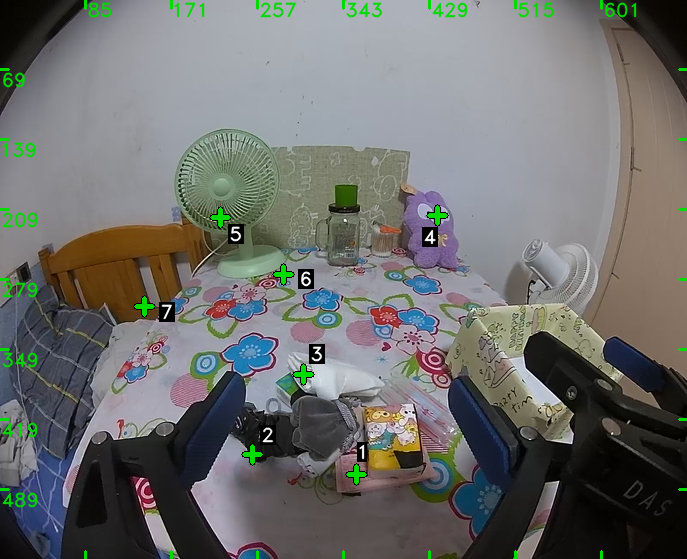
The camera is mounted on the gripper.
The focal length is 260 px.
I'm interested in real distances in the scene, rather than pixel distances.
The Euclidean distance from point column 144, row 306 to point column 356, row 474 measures 90.1 centimetres.
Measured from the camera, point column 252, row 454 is 21.0 centimetres away.
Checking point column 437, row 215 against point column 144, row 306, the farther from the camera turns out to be point column 144, row 306.
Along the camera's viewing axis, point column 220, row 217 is 45.2 centimetres out.
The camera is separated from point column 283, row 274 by 57.3 centimetres.
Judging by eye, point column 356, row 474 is 20.2 centimetres from the camera.
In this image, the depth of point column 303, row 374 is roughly 23.3 centimetres.
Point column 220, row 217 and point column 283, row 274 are 18.9 centimetres apart.
